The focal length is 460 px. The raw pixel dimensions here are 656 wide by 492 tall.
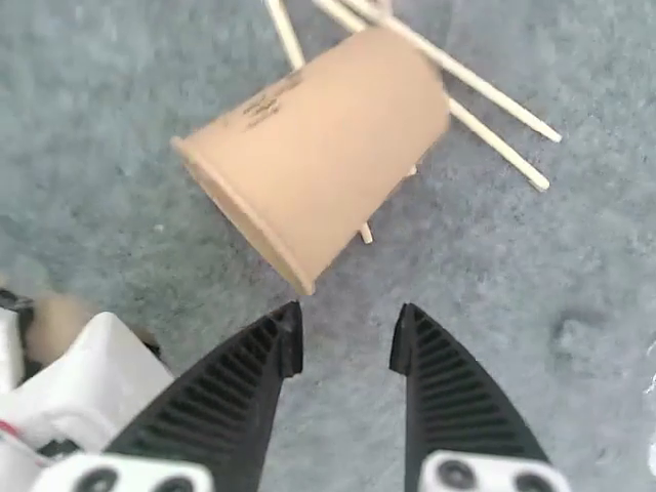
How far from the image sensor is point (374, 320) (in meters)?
0.252

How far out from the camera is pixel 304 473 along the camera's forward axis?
0.835ft

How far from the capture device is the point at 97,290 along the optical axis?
0.648ft

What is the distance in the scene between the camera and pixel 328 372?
0.248 m

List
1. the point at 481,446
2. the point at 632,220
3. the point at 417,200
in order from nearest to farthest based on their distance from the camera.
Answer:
the point at 481,446
the point at 417,200
the point at 632,220

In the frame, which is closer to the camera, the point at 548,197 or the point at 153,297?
the point at 153,297

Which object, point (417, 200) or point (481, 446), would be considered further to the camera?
point (417, 200)

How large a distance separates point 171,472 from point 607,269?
32.3 centimetres

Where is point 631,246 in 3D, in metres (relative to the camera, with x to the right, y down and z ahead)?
(0.210, 0.003, 0.319)

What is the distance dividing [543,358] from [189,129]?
26.2 centimetres

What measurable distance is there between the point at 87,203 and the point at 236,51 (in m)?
0.088

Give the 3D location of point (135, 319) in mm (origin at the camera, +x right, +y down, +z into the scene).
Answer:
(-83, 34, 206)

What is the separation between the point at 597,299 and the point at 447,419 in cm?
27.9

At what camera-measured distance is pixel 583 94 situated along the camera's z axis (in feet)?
0.907

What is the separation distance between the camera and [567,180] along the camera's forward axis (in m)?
0.285

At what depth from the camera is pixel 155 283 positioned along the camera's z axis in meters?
0.206

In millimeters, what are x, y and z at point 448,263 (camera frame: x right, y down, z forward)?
(70, 12, 263)

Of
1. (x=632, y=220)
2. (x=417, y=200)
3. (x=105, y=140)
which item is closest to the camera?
(x=105, y=140)

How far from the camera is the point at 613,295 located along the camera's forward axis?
1.058ft

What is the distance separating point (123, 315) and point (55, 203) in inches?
2.12

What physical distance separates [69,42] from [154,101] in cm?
3.6

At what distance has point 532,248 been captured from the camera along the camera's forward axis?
0.285m

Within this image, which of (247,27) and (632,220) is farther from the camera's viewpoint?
(632,220)
